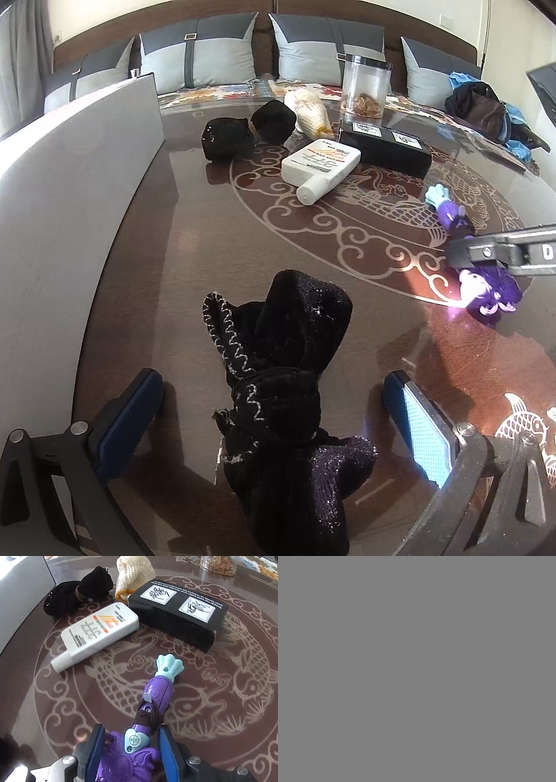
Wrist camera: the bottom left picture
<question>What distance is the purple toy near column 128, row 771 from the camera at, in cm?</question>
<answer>About 8.6 centimeters</answer>
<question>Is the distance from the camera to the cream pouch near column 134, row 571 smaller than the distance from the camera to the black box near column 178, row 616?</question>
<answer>No</answer>
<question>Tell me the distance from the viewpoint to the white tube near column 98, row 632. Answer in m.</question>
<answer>About 0.171 meters</answer>
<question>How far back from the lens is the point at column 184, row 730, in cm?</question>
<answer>About 12.6 centimeters</answer>
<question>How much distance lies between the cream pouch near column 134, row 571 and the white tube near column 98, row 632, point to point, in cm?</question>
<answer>About 10.4 centimeters</answer>
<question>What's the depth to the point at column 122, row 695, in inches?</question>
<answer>About 5.8 inches</answer>
